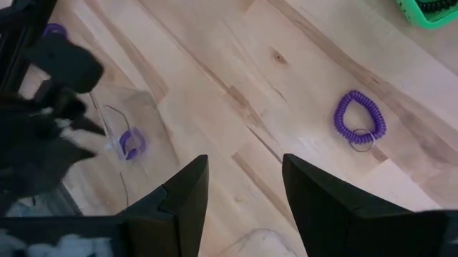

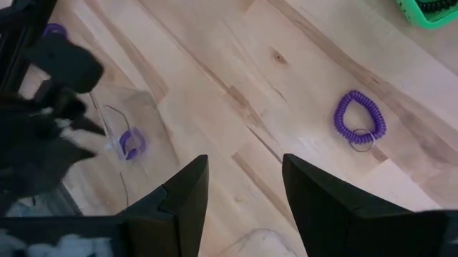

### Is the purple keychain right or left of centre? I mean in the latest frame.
right

